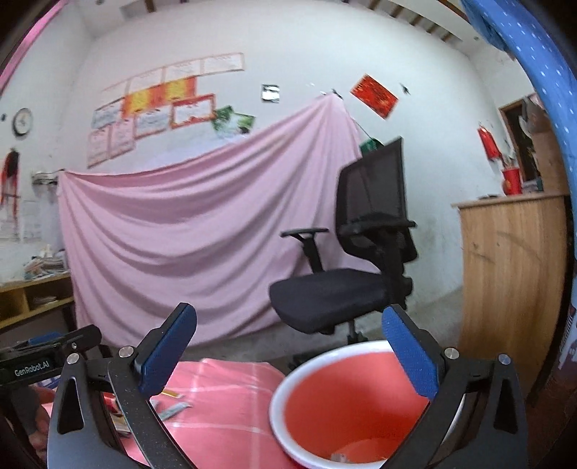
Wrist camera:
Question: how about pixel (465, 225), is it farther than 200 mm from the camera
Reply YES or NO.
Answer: YES

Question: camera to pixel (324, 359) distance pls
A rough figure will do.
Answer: Along the camera's viewing axis, pixel (324, 359) is 366 mm out.

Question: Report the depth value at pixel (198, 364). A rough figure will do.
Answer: From where the picture was taken, pixel (198, 364) is about 364 mm away.

